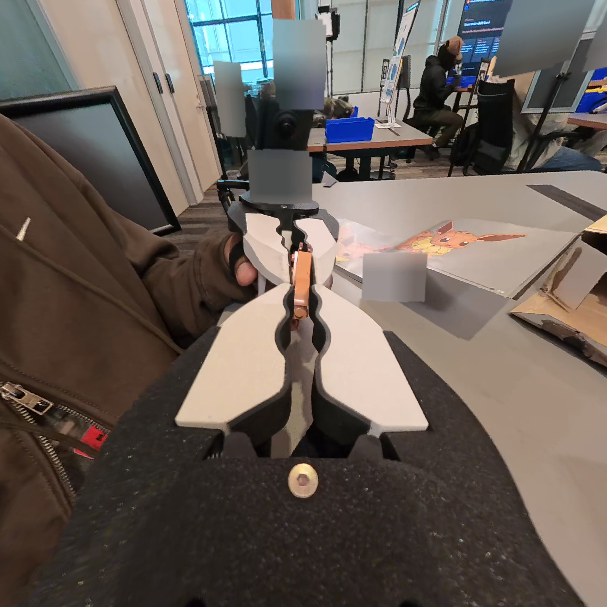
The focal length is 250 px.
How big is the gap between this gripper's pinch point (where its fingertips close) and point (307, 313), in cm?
1.5

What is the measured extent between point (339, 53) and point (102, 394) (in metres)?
6.801

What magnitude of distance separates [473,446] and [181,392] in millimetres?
76

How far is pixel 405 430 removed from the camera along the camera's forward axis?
0.209 feet

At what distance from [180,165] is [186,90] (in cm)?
99.7

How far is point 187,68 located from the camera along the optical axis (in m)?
3.066

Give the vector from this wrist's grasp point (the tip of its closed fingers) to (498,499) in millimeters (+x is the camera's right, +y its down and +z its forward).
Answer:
(40, 48, -93)

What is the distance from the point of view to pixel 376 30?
4.660 m

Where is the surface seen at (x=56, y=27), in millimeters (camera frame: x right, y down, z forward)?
(-1498, -1668, 1542)

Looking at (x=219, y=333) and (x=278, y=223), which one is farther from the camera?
(x=278, y=223)

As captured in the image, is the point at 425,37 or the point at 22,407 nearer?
the point at 22,407

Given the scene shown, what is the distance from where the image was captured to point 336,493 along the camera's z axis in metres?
0.048

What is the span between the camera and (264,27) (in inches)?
163.63

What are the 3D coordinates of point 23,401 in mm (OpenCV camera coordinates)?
(-208, 73, 189)

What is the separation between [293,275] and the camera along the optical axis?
15.0cm

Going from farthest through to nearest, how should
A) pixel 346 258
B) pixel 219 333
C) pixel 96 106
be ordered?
pixel 96 106 → pixel 346 258 → pixel 219 333

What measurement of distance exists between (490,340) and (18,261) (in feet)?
1.444

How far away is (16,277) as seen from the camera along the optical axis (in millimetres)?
215

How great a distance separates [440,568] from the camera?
40mm

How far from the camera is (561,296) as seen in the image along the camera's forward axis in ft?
0.915

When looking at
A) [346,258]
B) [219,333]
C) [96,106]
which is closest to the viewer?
[219,333]

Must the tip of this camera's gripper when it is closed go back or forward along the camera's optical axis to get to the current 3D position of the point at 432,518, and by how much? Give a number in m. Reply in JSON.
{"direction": "back", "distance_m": 0.099}

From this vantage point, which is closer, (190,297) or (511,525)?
(511,525)

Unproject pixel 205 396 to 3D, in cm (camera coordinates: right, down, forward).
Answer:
(-2.7, 2.6, 7.0)

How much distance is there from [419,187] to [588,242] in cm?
38.1

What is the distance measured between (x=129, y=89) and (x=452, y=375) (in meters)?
3.151

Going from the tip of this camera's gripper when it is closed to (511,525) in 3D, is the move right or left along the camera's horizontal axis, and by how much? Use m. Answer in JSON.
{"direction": "right", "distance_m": 0.040}
